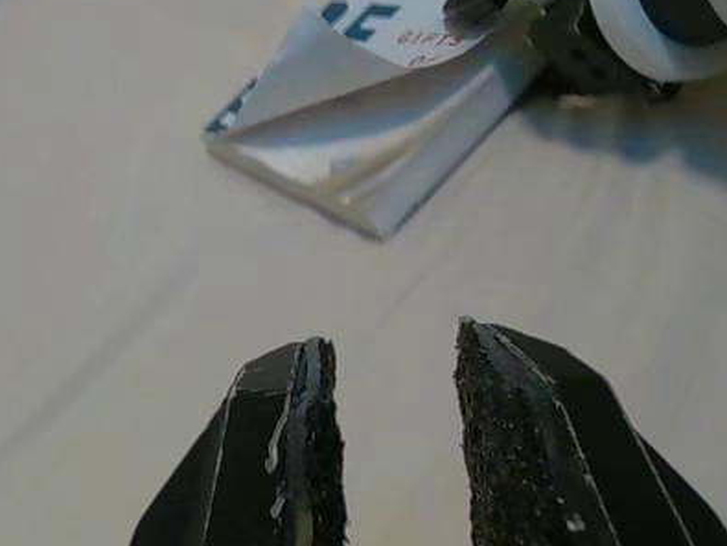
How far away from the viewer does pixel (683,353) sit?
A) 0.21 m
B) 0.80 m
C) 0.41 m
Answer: A) 0.21 m
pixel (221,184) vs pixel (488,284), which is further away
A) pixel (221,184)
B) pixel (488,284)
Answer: A) pixel (221,184)
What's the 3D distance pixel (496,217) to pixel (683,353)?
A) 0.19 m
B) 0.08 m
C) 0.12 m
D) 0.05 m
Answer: B) 0.08 m
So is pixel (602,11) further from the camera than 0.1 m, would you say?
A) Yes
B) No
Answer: A) Yes
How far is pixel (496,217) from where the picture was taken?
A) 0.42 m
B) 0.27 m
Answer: B) 0.27 m
